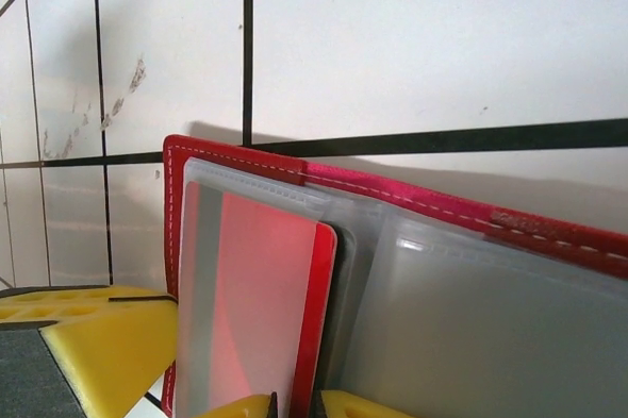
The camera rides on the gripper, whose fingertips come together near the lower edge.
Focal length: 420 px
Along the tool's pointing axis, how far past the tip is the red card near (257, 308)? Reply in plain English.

Ignoring sideways offset, the red card near (257, 308) is ahead of the fingertips along the approach axis by 0.018 m.

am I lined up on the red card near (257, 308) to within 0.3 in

no

